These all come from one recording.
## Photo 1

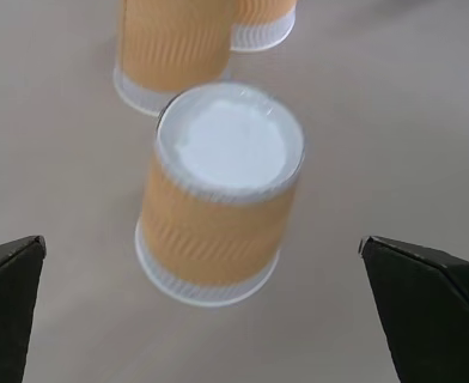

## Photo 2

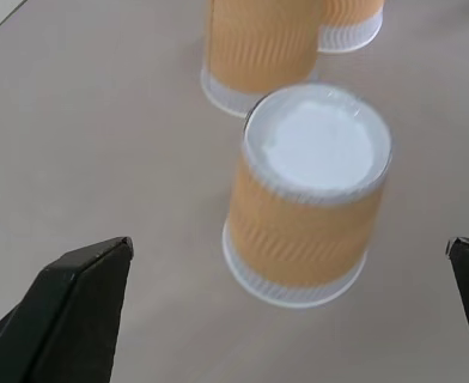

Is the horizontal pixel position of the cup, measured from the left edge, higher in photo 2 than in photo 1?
yes

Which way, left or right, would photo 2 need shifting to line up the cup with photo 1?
left

